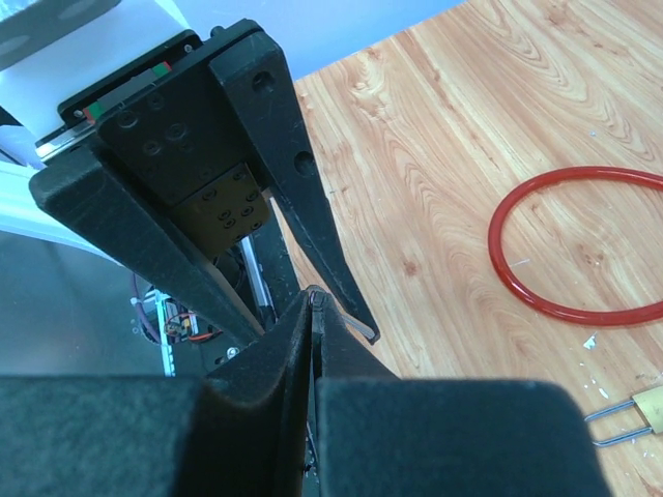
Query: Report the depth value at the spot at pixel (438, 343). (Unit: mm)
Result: roughly 417 mm
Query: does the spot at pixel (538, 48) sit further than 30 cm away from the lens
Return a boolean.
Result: true
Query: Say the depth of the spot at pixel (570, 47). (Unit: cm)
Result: roughly 53.6 cm
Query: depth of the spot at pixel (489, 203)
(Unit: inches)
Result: roughly 18.5 in
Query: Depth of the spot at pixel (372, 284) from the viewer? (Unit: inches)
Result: roughly 18.2 in
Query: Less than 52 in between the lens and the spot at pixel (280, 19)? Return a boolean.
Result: true
